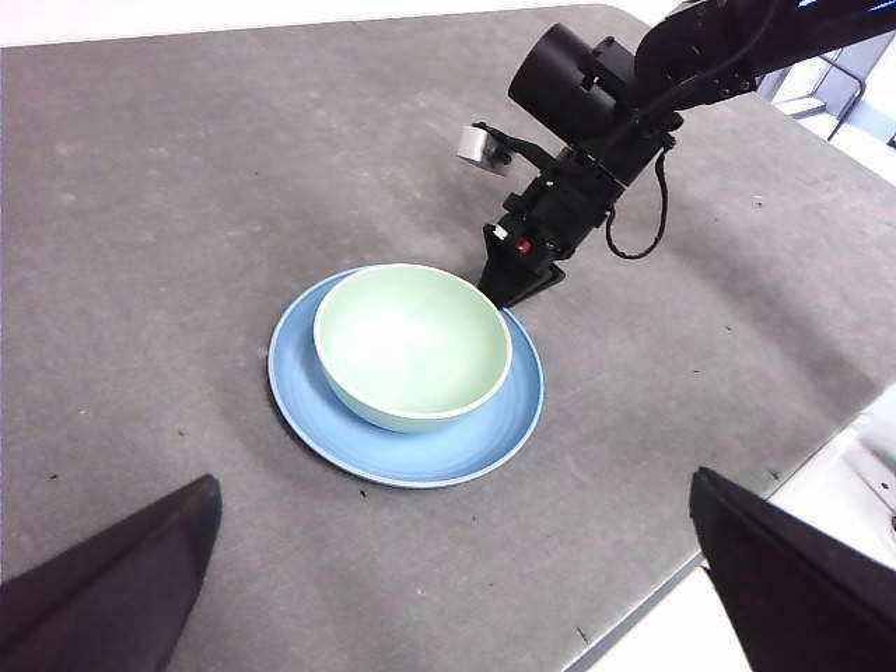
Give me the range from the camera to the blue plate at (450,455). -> ~43.9 cm.
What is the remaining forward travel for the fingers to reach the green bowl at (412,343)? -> ~35.8 cm.
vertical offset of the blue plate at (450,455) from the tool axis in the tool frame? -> Down 16.0 cm.
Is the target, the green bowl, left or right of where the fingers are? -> Left.
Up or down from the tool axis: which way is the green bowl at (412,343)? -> Down.
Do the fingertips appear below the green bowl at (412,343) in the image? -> Yes.
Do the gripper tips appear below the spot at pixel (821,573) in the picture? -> No.
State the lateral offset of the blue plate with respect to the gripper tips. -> Left 0.7 cm.
